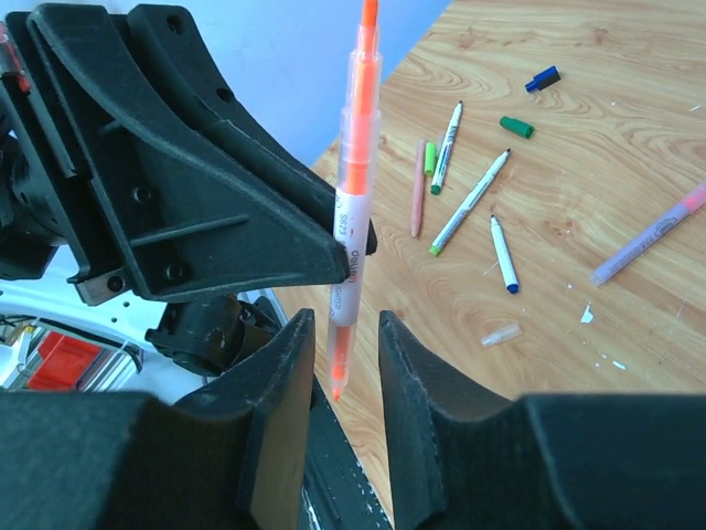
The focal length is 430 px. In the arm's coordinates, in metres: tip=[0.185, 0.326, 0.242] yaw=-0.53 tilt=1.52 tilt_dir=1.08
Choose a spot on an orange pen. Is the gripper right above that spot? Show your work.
Orange pen: at (356, 157)
Where the gripper would land: (331, 318)
Error right in the picture ≈ 0.043 m
Error up in the picture ≈ 0.014 m
Picture right, in the arm's axes = (cos(yaw), sin(yaw)) = (cos(-0.53), sin(-0.53)) = (0.863, -0.506)
Picture up, in the arm's axes = (-sin(yaw), cos(yaw)) = (0.506, 0.863)
Move = error right × picture right + error up × picture up = 0.043 × (0.863, -0.506) + 0.014 × (0.506, 0.863) = (0.044, -0.010) m
Goal = tip + move = (0.185, 0.326) + (0.044, -0.010) = (0.229, 0.316) m
Length of the move = √(0.044² + (-0.010)²) = 0.045 m
Lined up (within 0.02 m)? 0.045 ≥ 0.02, so no
